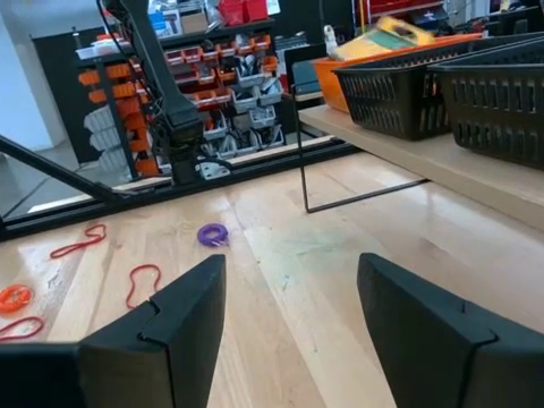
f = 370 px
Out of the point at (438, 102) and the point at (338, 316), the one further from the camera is the point at (338, 316).
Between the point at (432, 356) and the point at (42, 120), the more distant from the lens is the point at (42, 120).
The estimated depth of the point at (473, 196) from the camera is two hundred five millimetres.
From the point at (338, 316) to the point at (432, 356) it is two hundred seventy-one millimetres.
